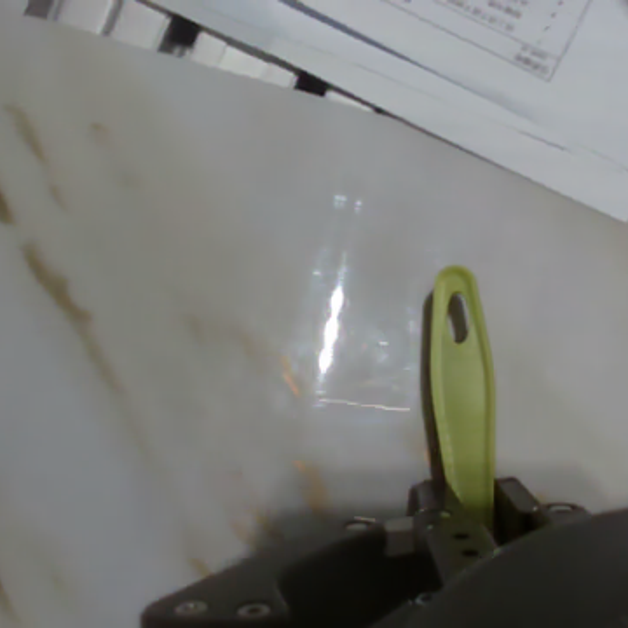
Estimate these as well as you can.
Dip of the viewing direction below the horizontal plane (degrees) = 81
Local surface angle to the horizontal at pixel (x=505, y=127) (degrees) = 4
